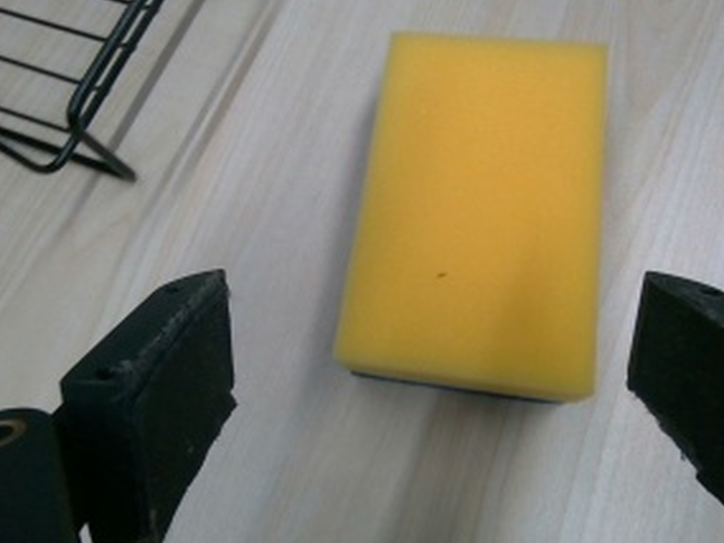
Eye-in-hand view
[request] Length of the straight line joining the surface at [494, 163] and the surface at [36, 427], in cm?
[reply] 13.3 cm or so.
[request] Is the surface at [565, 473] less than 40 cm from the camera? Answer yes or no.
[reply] yes
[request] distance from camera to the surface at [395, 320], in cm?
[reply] It's roughly 15.1 cm from the lens.
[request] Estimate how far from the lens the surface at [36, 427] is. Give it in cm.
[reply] Estimated at 6.5 cm.
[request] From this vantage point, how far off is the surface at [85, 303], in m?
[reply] It's about 0.202 m away.
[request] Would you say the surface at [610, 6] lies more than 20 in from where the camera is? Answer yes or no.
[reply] no
